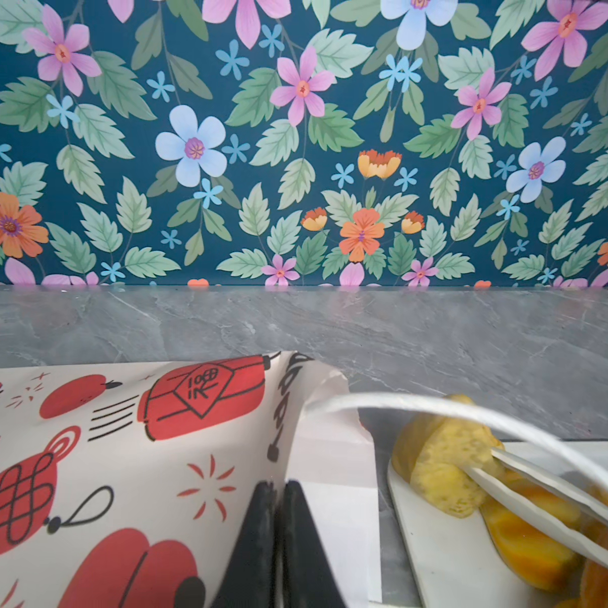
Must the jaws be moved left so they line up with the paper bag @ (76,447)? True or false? True
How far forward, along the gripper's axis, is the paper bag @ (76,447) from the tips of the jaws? 0.053 m
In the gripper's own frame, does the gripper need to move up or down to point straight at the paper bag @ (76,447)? Down
